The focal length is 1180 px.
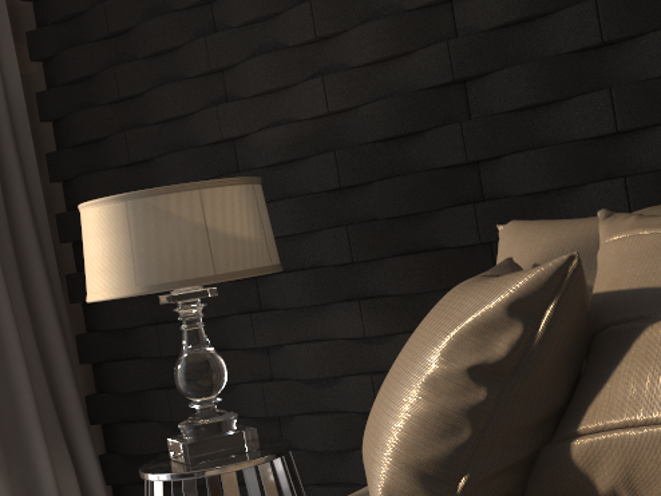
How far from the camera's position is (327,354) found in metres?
3.18

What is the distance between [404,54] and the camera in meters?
2.94

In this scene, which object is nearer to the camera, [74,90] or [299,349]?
[299,349]

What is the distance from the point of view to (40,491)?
11.8ft

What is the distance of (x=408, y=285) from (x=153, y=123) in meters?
1.03

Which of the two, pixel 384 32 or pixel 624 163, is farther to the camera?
pixel 384 32

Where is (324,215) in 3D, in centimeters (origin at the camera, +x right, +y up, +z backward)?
(-2, 9, -316)

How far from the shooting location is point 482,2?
2.77m

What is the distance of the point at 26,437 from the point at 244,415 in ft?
2.29

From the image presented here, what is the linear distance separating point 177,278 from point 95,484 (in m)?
1.42

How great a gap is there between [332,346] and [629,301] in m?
1.64

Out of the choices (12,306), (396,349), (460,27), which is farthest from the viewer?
(12,306)

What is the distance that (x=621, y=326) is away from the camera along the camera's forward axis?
1572mm

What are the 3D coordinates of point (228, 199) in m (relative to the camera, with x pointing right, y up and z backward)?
(-0.23, 0.11, -2.65)

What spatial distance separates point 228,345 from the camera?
11.3ft

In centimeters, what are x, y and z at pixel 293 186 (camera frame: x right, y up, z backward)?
(-10, 17, -323)

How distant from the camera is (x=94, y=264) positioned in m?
2.68

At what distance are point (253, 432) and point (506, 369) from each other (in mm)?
1283

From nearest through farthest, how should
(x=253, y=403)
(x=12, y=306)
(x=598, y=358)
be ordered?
(x=598, y=358), (x=253, y=403), (x=12, y=306)

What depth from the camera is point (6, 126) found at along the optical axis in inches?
150

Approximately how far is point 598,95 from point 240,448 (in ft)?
3.77

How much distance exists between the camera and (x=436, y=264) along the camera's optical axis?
2.92 m

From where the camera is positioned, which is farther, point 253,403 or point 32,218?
point 32,218
